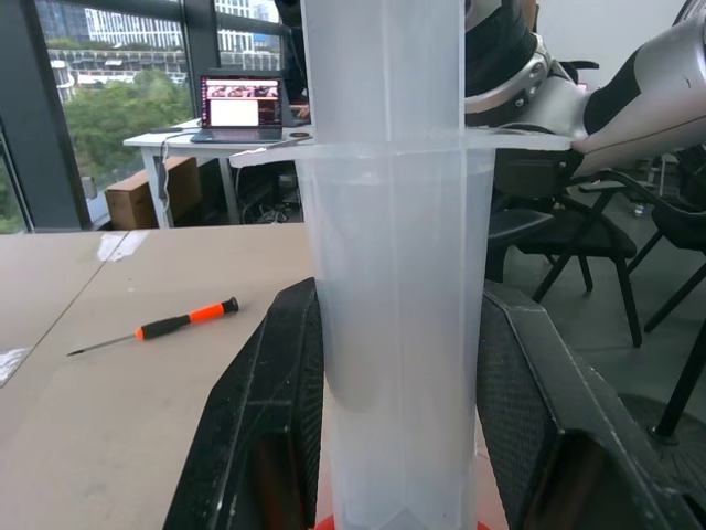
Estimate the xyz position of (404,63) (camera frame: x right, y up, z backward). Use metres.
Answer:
(0.009, 0.035, -0.073)

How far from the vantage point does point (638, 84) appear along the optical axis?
24.6 cm

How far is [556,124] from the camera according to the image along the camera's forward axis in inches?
10.74

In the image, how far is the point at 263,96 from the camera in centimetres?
134.6

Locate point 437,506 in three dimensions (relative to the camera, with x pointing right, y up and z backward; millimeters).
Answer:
(18, -51, -92)

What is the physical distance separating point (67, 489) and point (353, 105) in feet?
0.919

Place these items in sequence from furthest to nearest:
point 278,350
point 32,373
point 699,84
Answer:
point 32,373
point 699,84
point 278,350

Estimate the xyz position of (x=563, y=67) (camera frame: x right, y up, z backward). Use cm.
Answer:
(14.1, 13.4, -28.7)

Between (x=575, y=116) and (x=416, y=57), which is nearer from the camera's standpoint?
(x=416, y=57)

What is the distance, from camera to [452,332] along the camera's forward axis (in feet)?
0.264

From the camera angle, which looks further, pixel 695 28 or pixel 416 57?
pixel 695 28

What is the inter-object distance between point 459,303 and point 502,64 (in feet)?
0.730

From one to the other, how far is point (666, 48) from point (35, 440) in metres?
0.444

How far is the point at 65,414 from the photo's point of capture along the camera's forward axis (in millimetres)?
294

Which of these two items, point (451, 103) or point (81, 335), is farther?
point (81, 335)

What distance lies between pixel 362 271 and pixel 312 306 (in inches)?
0.48

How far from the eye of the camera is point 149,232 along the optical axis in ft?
1.944

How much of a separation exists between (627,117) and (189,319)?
36.6 centimetres

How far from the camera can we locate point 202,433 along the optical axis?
0.064 meters

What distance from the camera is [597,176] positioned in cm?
29.5

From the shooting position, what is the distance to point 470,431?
0.297 ft

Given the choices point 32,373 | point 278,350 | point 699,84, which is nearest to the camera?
point 278,350

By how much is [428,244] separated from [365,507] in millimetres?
61
